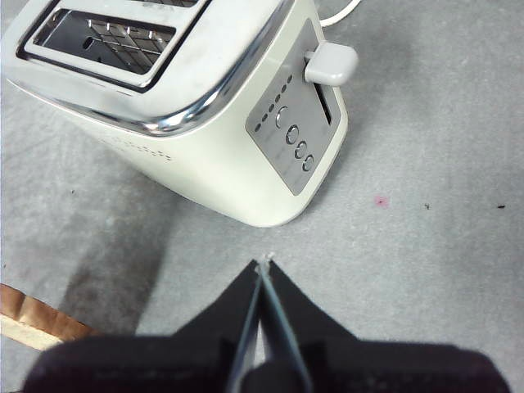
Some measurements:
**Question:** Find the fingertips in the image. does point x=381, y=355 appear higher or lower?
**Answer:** In the image, point x=381, y=355 appears lower than the fingertips.

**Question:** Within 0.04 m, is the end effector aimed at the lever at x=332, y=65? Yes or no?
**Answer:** No.

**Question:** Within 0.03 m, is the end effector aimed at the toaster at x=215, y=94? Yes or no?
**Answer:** No.

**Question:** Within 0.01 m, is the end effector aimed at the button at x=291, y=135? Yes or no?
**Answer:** No.

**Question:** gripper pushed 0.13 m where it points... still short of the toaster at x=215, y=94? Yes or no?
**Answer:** No.

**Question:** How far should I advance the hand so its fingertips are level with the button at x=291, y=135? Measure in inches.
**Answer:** Looks like 5.5 in.

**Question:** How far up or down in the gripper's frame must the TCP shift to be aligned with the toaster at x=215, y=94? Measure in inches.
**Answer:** Go 2.0 in up.

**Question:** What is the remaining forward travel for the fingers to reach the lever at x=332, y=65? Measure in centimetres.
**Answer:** Approx. 12.6 cm.

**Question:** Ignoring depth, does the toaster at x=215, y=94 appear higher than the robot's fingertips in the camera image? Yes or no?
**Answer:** Yes.

